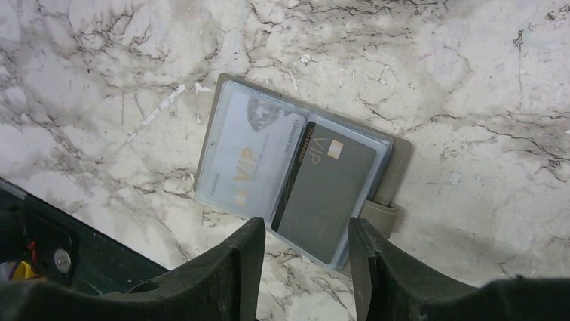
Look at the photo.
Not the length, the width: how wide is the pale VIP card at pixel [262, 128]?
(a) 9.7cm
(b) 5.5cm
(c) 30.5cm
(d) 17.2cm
(b) 5.5cm
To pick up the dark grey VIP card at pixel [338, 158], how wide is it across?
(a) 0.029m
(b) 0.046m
(b) 0.046m
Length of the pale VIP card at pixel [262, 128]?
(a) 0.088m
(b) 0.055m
(a) 0.088m
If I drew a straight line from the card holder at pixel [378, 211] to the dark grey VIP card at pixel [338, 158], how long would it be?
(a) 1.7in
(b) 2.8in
(a) 1.7in
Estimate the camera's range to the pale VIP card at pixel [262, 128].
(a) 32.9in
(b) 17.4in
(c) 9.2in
(c) 9.2in
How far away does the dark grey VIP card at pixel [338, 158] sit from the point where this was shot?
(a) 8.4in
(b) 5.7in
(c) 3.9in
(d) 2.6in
(a) 8.4in
